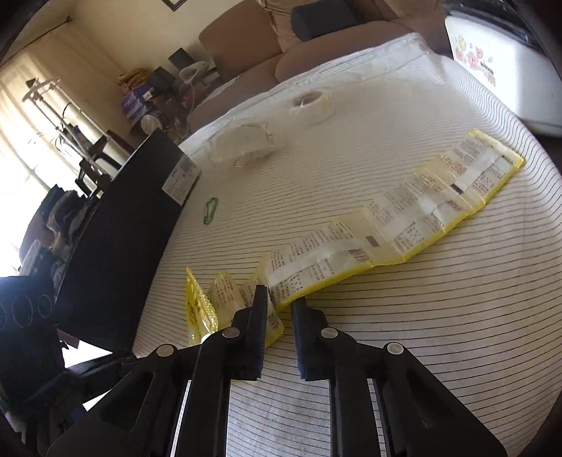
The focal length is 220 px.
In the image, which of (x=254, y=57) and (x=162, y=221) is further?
(x=254, y=57)

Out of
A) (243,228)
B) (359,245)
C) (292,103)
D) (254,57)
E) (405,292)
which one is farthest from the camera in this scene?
(254,57)

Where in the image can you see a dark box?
[119, 231]

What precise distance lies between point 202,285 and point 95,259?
149mm

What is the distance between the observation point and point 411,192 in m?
0.132

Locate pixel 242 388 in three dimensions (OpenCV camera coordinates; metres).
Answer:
(-0.023, 0.109, 0.123)

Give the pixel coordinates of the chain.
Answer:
(404,224)

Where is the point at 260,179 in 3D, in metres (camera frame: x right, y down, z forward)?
(-0.018, -0.065, 0.250)

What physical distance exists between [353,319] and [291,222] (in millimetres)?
98

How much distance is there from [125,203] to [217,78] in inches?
62.15

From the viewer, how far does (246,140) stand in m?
0.267

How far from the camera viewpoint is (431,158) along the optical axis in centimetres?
13.7

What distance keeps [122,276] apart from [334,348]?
27.2cm

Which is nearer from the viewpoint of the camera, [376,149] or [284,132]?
[376,149]

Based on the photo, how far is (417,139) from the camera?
0.155 m

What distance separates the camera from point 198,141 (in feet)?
1.650

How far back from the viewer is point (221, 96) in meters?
0.925

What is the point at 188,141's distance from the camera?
55.5cm

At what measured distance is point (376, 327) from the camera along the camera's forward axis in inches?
4.11
